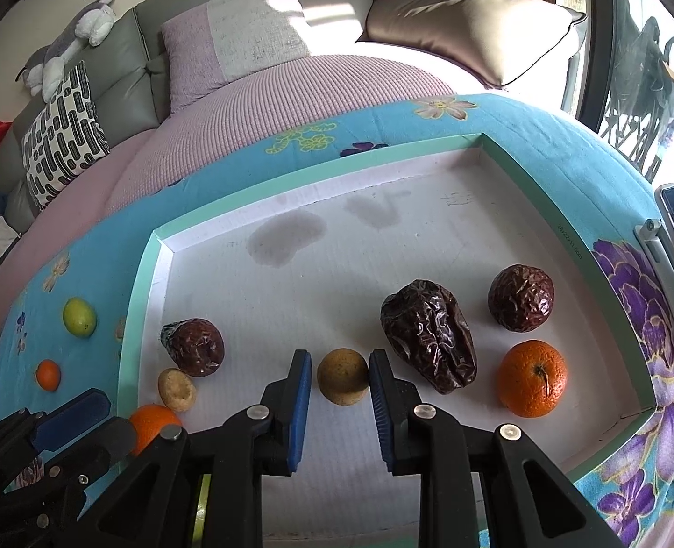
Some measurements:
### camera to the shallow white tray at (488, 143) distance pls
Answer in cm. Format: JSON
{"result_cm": 19.0}

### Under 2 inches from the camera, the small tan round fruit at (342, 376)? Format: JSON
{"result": false}

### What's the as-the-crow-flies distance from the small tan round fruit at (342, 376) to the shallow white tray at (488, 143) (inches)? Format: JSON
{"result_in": 8.1}

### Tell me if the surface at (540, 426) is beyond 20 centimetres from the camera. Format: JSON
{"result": false}

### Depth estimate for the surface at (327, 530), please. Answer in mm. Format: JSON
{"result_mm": 99}

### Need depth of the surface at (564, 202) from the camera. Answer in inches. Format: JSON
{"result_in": 6.8}

